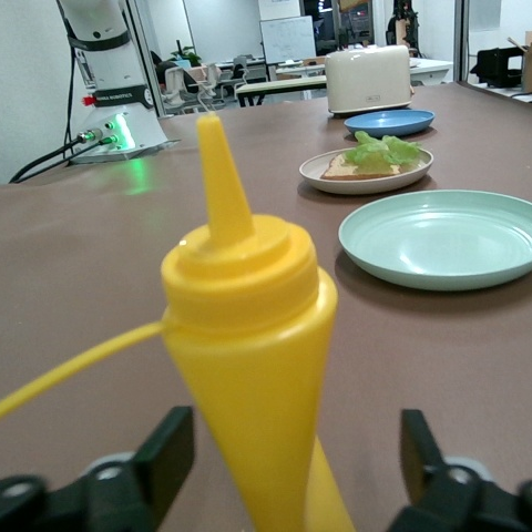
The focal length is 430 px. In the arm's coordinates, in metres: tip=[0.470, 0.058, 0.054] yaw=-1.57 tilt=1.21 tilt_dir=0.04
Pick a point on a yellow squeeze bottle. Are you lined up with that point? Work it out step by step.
Yellow squeeze bottle: at (248, 318)
Spot straight below the gripper: (316, 497)
Error right in the image ≈ 0.002 m
Error up in the image ≈ -0.040 m, ignoring height (the point only appears above the landing spot because of the viewpoint)
Image right, in the arm's axes = (cos(yaw), sin(yaw)) = (cos(-1.57), sin(-1.57)) = (0.001, -1.000)
Image up, in the arm's axes = (-sin(yaw), cos(yaw)) = (1.000, 0.001)
Move = error right × image right + error up × image up = 0.002 × (0.001, -1.000) + (-0.040) × (1.000, 0.001) = (-0.040, -0.002) m
Target = tip + move = (0.470, 0.058) + (-0.040, -0.002) = (0.430, 0.056) m
Distance to move = √((-0.040)² + (-0.002)²) = 0.040 m
Lined up (within 0.02 m)? 0.040 ≥ 0.02, so no
